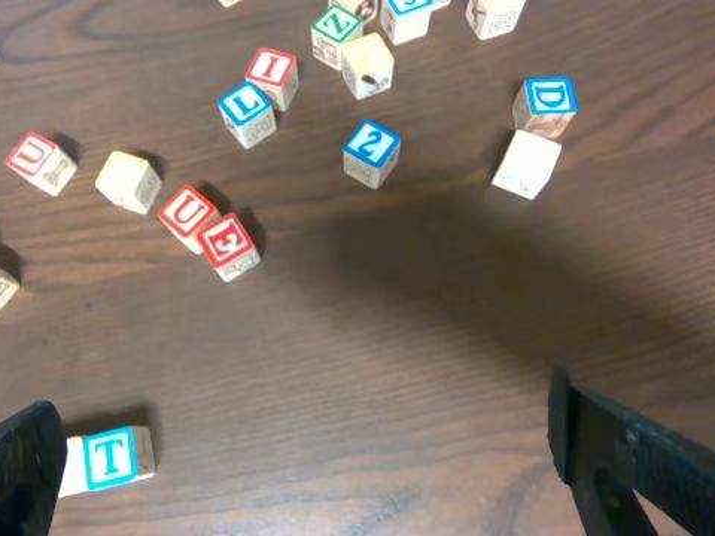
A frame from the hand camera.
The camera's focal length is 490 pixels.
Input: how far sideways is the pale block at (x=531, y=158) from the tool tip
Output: right: 151mm
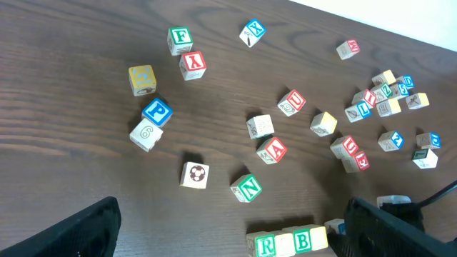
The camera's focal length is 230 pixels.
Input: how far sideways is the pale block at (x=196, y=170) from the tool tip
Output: left: 45mm
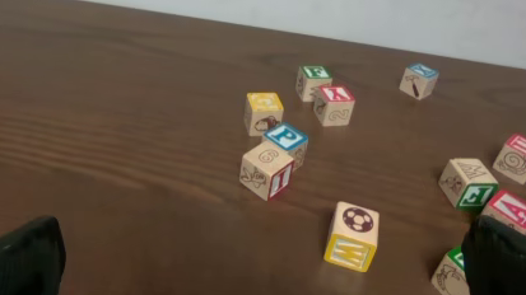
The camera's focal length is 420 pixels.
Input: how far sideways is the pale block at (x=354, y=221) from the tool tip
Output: right: 64mm
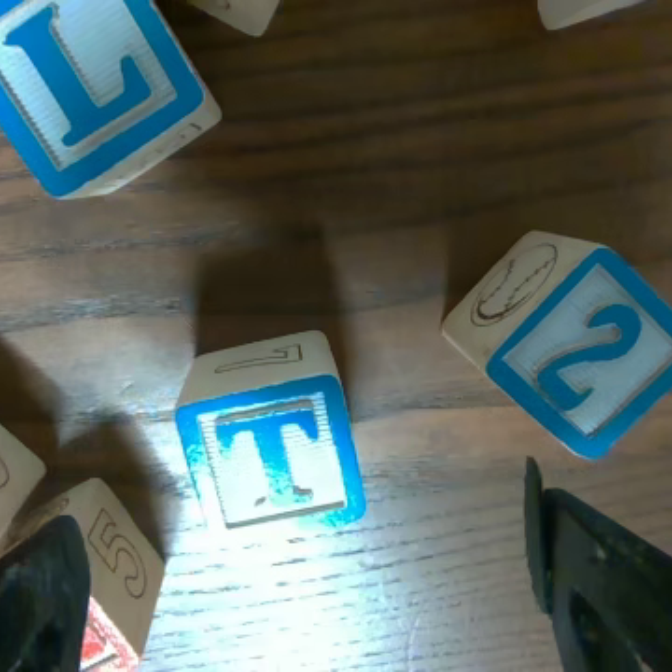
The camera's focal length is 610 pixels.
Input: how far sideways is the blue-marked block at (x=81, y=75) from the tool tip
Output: left: 33mm
